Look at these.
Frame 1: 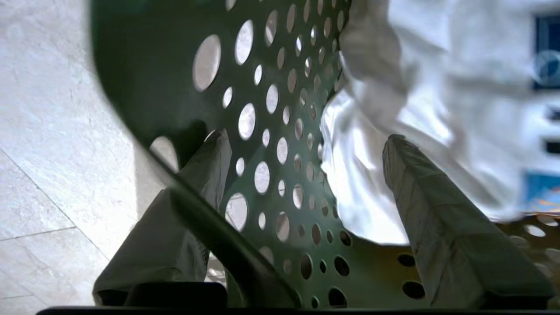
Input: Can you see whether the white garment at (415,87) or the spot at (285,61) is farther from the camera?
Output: the white garment at (415,87)
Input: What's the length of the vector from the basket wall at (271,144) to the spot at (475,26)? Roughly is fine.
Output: 19 cm
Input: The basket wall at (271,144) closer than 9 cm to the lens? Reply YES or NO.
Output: NO
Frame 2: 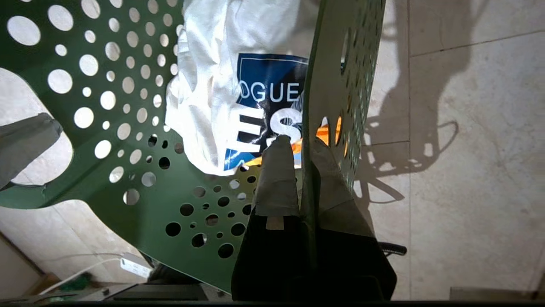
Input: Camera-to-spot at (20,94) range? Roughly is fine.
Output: 83 cm
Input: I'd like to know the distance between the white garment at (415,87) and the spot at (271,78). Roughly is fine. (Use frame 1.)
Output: 15 cm
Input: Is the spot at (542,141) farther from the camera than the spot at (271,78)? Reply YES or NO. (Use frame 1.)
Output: YES
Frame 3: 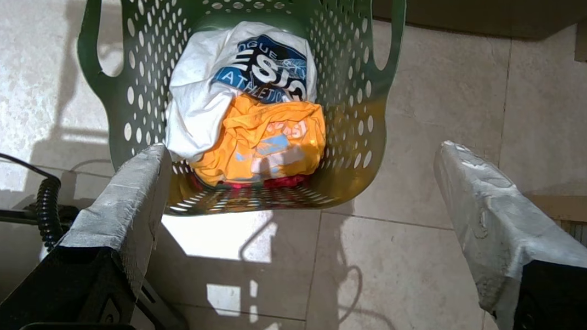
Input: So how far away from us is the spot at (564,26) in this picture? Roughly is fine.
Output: 66 cm
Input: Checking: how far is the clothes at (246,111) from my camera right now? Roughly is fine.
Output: 50 cm
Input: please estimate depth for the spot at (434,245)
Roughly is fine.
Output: 68 cm
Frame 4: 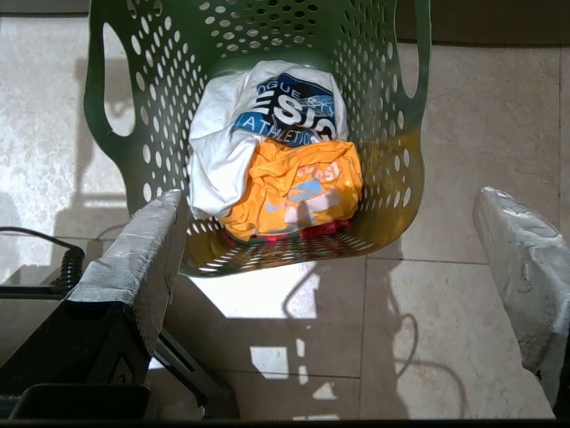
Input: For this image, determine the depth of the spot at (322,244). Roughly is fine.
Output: 48 cm
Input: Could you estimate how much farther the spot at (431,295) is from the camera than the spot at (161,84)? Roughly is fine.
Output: 19 cm
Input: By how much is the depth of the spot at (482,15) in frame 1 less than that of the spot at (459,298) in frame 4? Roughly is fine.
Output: 41 cm
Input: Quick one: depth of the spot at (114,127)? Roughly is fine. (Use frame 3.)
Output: 34 cm
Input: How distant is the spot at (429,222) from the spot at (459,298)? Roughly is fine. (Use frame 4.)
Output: 14 cm
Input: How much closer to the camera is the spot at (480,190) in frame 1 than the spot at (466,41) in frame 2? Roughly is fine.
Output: 28 cm
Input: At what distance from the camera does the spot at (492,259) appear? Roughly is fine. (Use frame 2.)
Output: 74 cm
